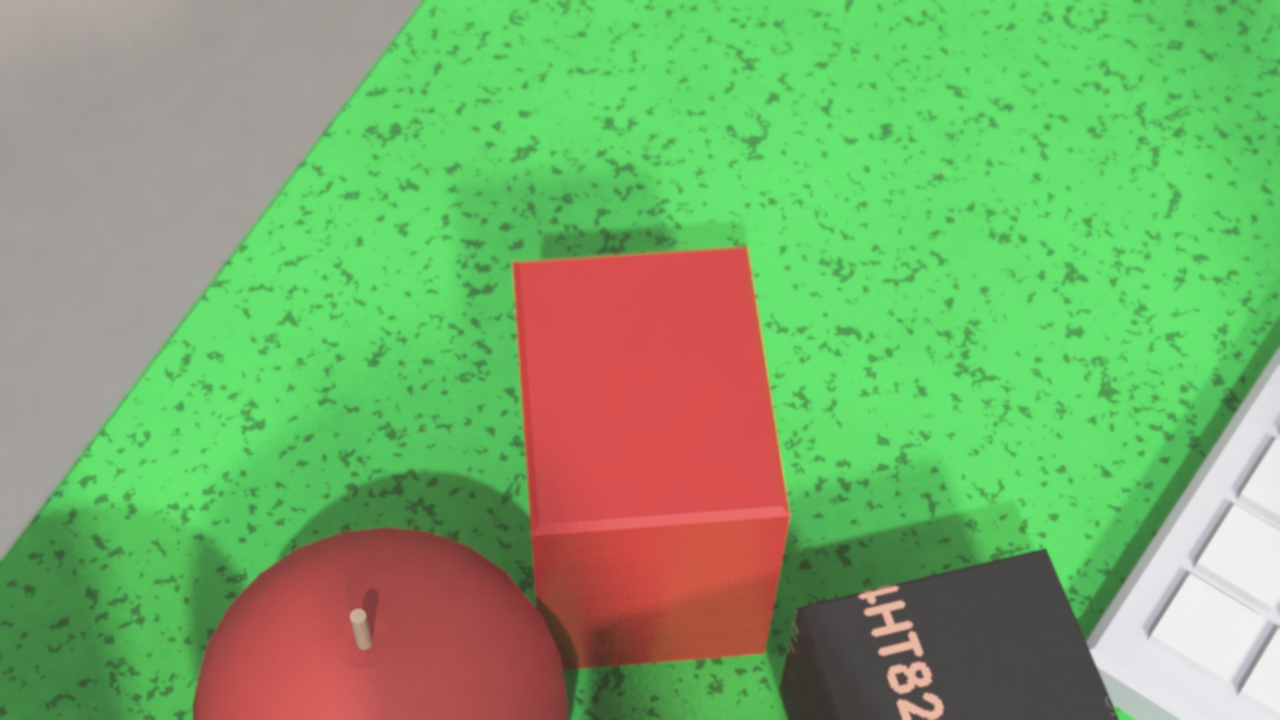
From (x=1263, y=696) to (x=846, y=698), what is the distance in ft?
0.279

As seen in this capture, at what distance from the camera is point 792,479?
394 mm

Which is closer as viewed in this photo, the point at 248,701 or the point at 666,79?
the point at 248,701

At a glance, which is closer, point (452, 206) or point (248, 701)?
point (248, 701)

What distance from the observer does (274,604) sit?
315mm

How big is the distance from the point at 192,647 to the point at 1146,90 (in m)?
0.257

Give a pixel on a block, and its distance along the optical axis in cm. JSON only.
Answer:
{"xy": [649, 456], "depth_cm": 32.6}

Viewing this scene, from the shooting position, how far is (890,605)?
33.5cm

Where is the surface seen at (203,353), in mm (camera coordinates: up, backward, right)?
(1, -408, -95)

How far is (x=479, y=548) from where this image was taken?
0.384m

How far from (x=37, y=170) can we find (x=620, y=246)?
1218 millimetres

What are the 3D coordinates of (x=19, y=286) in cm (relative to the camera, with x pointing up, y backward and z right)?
(5.8, -147.2, -48.6)

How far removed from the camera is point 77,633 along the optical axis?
37.2 centimetres

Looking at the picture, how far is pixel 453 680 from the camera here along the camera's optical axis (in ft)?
1.006

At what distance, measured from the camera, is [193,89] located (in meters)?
1.584

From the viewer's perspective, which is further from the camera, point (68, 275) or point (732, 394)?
point (68, 275)

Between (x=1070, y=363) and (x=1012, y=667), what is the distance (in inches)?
4.01

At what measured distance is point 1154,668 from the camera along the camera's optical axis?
14.07 inches
